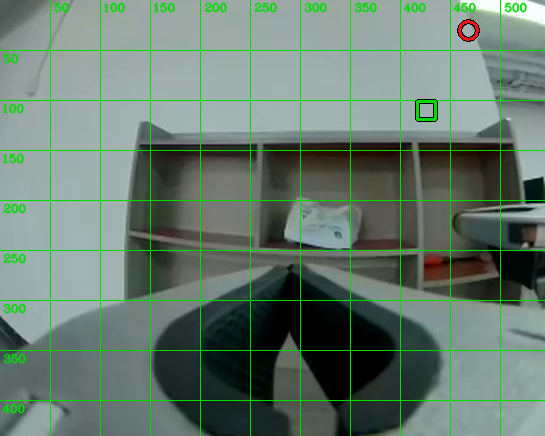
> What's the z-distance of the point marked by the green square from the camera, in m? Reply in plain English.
That's 0.491 meters.
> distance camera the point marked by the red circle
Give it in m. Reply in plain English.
Roughly 0.436 meters from the viewpoint.
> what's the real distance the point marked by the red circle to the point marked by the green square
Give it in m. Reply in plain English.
About 0.376 meters.
